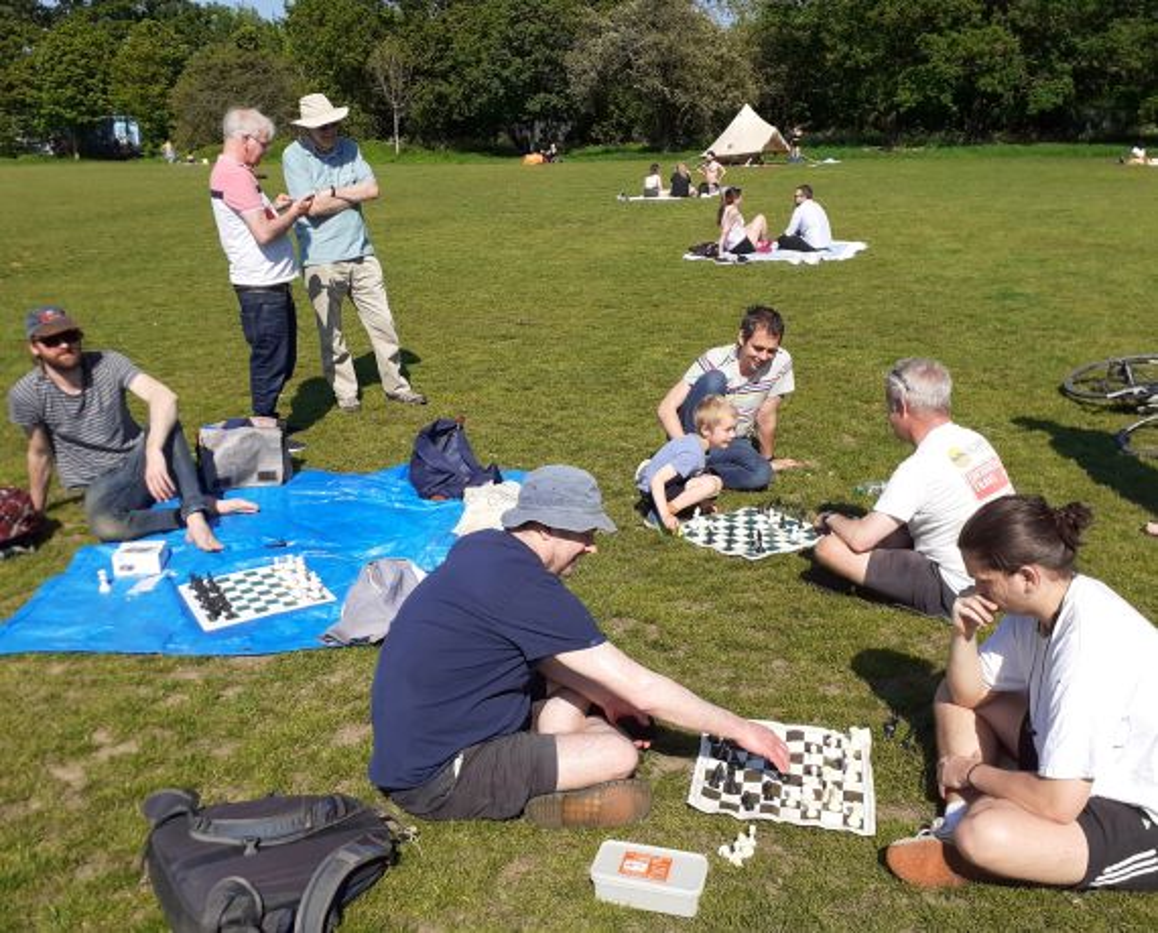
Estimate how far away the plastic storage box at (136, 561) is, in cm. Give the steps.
Opposite edges: (110, 559), (167, 558)
Actual size ≈ 38.2 cm
Size in the image = √((167 − 110)² + (559 − 558)²) = 57 px
Focal length ≈ 990 px
Depth = focal length × actual size / size in the image = 990 × 38.2 / 57 = 663.5 cm
